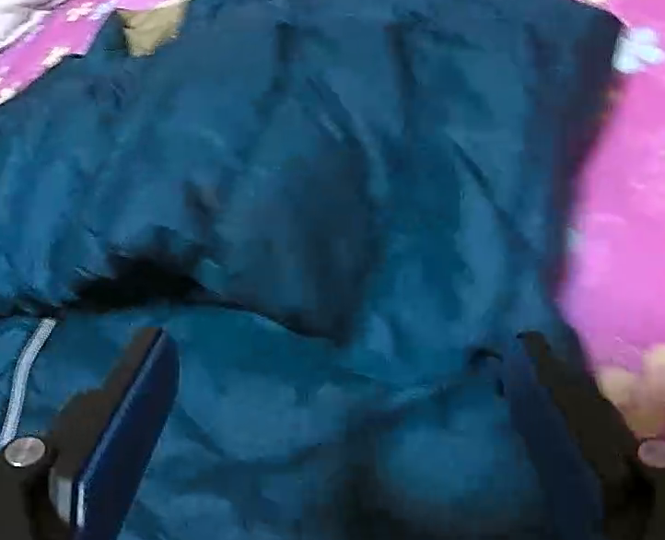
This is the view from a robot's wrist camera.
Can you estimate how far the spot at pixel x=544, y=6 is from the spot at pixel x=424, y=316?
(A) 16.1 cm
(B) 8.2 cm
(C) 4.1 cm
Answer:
A
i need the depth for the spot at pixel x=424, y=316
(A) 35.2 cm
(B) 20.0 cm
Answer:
B
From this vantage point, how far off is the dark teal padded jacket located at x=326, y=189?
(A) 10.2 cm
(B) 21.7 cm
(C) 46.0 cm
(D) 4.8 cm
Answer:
B
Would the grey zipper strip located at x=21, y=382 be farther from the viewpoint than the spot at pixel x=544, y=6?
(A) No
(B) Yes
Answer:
B
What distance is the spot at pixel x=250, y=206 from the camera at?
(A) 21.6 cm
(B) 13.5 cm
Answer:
A
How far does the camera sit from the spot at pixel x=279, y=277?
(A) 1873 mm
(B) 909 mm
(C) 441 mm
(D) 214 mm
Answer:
D
